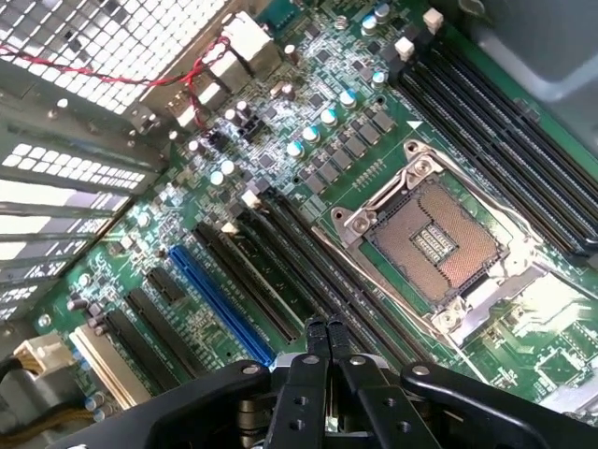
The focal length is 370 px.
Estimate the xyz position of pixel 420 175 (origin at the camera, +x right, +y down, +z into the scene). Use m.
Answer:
(0.067, -0.029, 0.200)

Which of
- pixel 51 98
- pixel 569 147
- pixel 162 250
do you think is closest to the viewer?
pixel 51 98

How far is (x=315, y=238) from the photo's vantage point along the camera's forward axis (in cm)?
20.9

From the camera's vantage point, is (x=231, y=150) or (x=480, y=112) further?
(x=231, y=150)

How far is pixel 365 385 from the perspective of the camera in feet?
0.31

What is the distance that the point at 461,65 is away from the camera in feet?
0.66

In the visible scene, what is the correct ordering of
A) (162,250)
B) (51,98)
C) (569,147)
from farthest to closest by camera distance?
1. (162,250)
2. (569,147)
3. (51,98)

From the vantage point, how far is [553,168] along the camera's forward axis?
7.55 inches

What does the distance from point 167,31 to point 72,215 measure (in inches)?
4.37

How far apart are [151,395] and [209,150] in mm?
159

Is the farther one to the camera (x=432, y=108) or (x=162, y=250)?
(x=162, y=250)

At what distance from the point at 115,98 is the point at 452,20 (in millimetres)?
185

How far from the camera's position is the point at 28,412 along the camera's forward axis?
0.699 feet

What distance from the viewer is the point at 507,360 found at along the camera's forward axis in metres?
0.20

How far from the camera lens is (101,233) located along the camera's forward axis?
0.782ft

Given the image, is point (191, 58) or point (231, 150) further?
point (231, 150)

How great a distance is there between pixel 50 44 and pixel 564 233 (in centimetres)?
25.1

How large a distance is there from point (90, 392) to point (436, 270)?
23.2 cm

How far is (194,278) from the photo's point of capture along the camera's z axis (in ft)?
0.72

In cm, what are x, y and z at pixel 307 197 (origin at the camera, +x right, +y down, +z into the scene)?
(0.6, -1.8, 21.6)

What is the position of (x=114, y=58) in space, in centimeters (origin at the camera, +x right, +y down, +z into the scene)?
(-8.3, -7.7, 16.5)

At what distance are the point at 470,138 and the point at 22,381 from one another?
30.2 cm

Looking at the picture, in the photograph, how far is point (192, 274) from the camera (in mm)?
219
